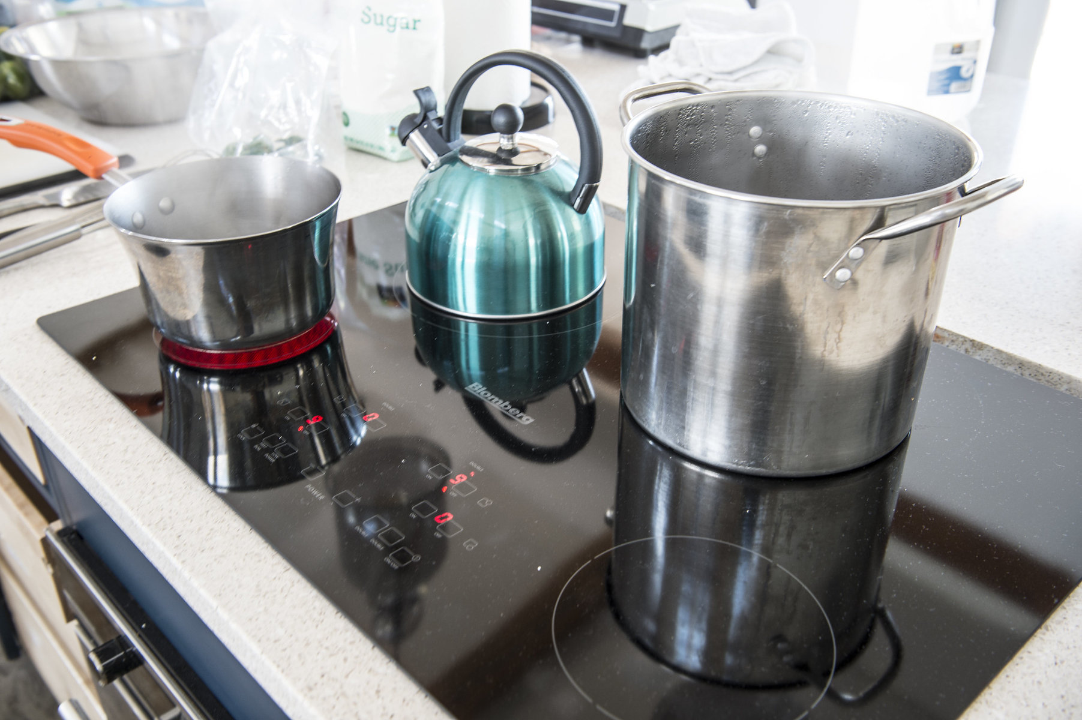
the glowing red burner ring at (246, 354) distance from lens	103.7 cm.
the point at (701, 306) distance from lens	83.5 cm.
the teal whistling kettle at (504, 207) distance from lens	103.6 cm.
